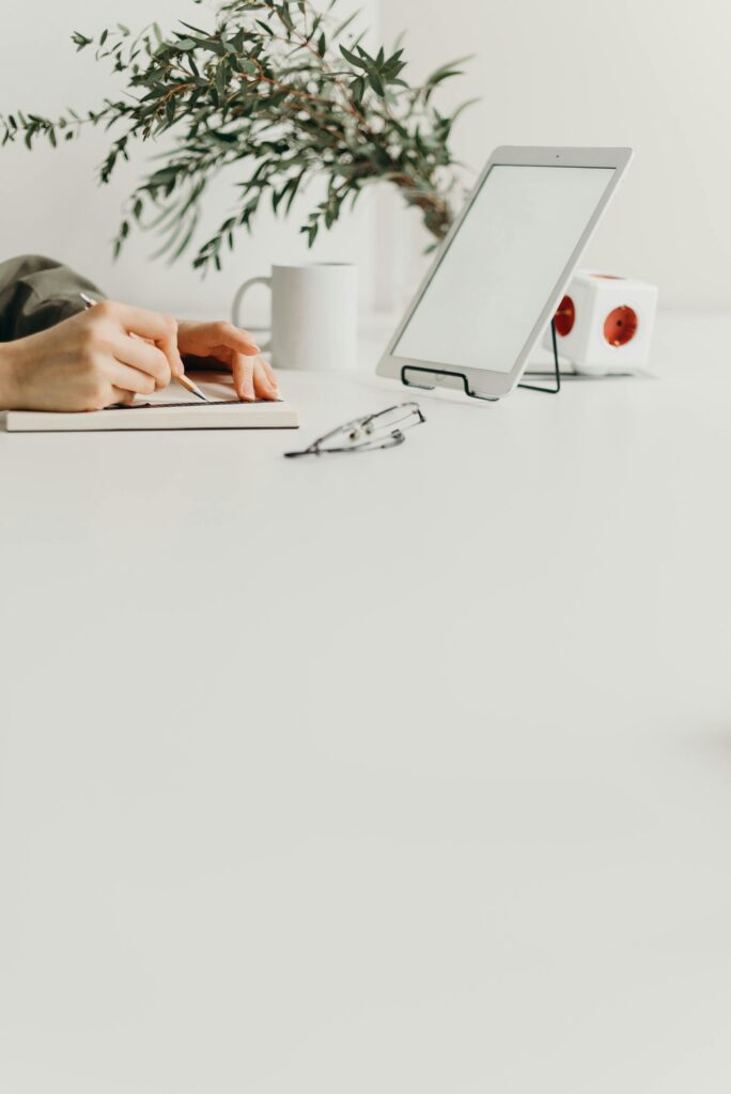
Q: So how far is the tablet located at (504,267) from the tablet stand located at (467,381)? Use m. No need to be exact. Format: JSON
A: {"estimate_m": 0.1}
Q: What's the 3D distance the eyeglasses located at (368,432) to the white mug located at (310,315)? Use m. No need to be exact. Format: JSON
A: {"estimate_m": 0.3}
Q: depth of the tablet stand located at (467,381)
Use m. No need to be exact. Format: JSON
A: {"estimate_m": 1.5}
Q: From the spot at pixel (88,732), how far is the pencil located at (179,378)? Use m. No need to be exact. Format: JSON
A: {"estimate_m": 0.5}
Q: i need the depth for the white mug located at (310,315)
Use m. No need to be exact. Format: JSON
A: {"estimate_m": 1.7}
Q: How far away does the eyeglasses sit from the point where this was shot? Use m. No need to be exact. Format: JSON
A: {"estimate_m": 1.4}
Q: What is the distance between the camera and the pencil? Use m. No need to be exact. Format: JSON
A: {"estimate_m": 1.4}
Q: Range to the tablet? Use m. No need to be exact. Format: JSON
A: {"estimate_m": 1.6}
